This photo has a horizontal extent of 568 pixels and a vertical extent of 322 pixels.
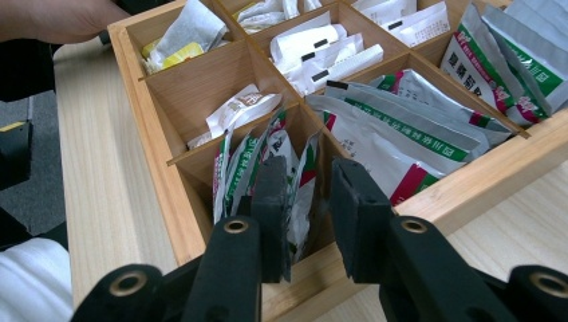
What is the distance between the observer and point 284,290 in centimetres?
9.9

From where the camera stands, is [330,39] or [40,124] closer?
[330,39]

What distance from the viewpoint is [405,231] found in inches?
2.60

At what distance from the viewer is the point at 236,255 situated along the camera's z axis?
5.9cm

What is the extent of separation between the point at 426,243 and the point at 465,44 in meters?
0.14

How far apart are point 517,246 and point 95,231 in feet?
0.88

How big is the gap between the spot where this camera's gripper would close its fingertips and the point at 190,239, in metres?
0.05

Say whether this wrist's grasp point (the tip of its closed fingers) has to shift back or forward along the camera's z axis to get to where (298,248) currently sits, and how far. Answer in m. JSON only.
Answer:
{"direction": "forward", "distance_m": 0.024}

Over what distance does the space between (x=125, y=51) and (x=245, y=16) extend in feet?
0.31

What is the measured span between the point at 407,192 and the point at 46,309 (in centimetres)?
26.5

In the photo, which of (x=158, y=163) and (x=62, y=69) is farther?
(x=62, y=69)

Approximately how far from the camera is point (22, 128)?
112.0cm

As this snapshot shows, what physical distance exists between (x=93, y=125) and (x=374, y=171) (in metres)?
0.25

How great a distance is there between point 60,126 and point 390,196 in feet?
0.95

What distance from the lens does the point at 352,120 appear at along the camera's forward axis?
0.467 feet

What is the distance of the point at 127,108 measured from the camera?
0.881 feet

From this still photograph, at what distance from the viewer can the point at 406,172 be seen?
12.9 centimetres

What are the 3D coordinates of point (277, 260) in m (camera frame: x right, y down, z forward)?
(-0.001, 0.026, 0.074)

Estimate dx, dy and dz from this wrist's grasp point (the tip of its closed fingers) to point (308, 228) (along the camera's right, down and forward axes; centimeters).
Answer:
(0.4, 2.7, 3.2)

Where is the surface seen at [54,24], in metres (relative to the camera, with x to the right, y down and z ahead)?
(-0.199, -0.118, 0.251)

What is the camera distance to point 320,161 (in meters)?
0.15

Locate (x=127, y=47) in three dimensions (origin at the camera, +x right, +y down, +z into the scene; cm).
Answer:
(-10.4, -7.5, 19.3)

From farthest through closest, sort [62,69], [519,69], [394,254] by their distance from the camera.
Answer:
[62,69]
[519,69]
[394,254]

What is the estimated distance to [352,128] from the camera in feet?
0.47

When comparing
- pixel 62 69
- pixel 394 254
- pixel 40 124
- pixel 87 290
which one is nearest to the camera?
pixel 394 254

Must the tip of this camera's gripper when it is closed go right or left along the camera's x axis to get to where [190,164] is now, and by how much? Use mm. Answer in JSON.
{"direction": "left", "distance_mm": 53}
